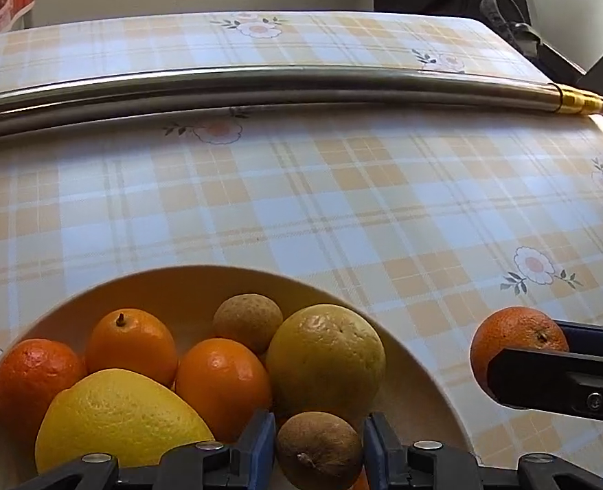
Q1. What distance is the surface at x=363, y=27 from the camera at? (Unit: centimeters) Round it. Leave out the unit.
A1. 49

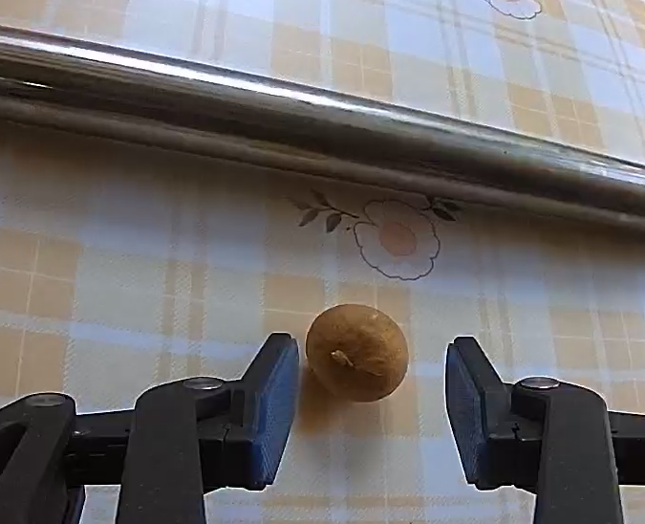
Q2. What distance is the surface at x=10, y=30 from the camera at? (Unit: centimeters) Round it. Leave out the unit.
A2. 19

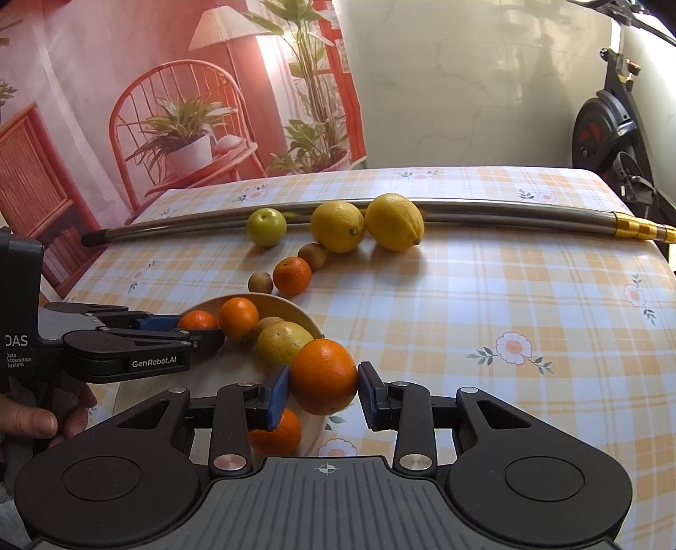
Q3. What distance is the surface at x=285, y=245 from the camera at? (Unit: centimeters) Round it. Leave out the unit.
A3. 38

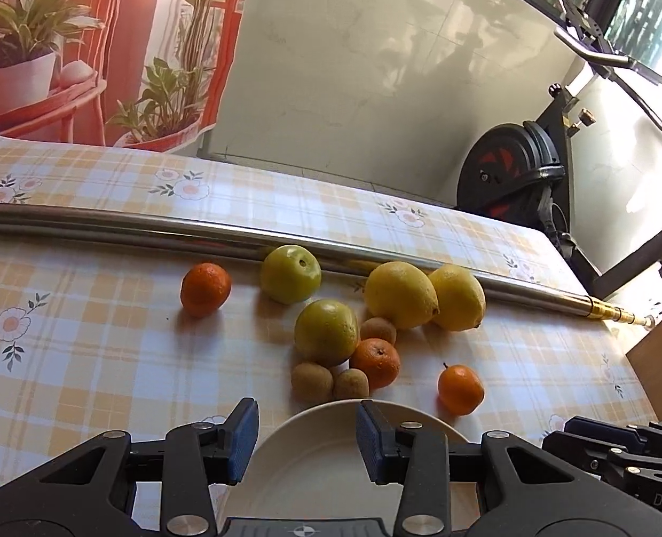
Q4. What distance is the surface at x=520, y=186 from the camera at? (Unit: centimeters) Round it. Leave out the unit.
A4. 116

